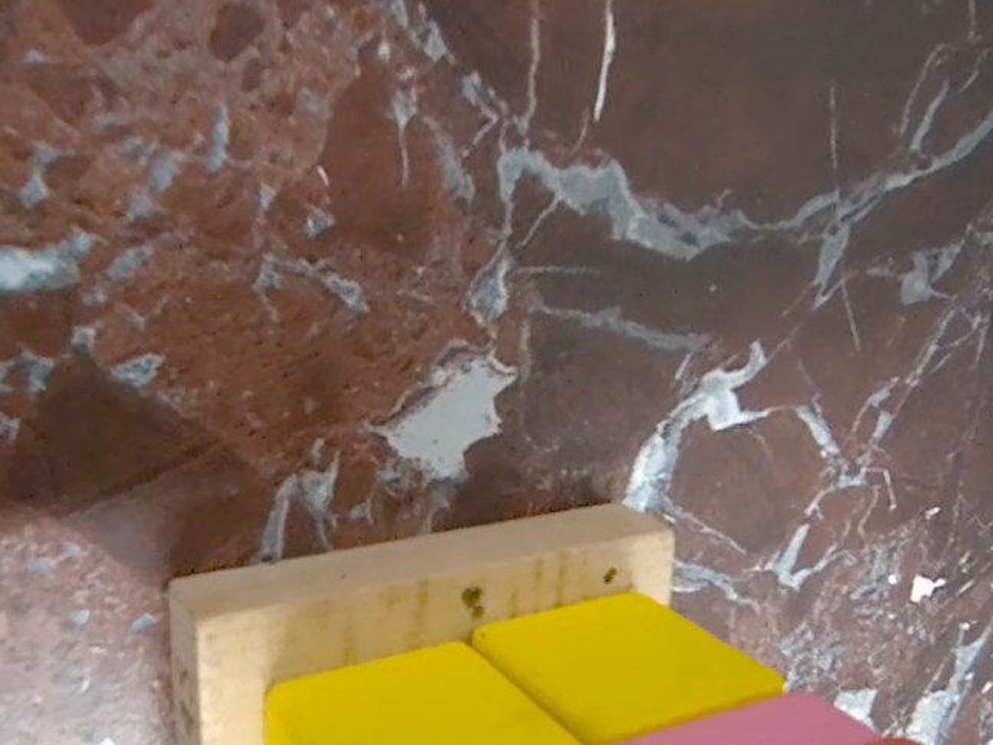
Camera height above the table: 130 millimeters
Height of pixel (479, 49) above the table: 0 millimeters
